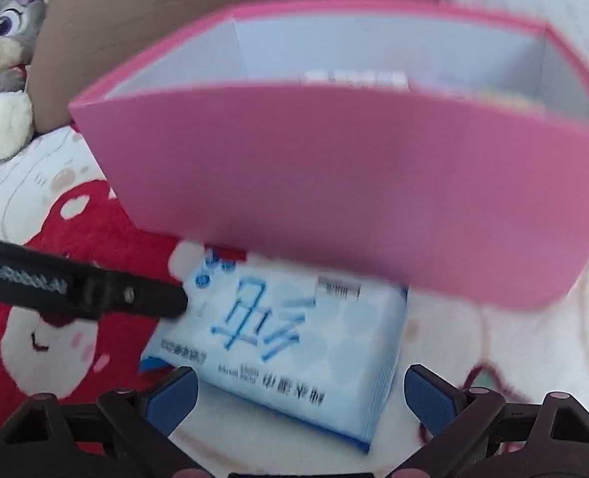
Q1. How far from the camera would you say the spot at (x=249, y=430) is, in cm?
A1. Approximately 15.0 cm.

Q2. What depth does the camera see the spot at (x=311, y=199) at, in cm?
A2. It's about 17.3 cm away.

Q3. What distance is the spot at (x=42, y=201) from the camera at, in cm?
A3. 34.0 cm, roughly.

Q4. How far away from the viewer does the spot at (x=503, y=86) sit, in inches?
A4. The camera is 10.3 in from the spot at (x=503, y=86).

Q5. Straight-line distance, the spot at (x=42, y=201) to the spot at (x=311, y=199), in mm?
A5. I'd say 331 mm.

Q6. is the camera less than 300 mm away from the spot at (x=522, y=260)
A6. Yes

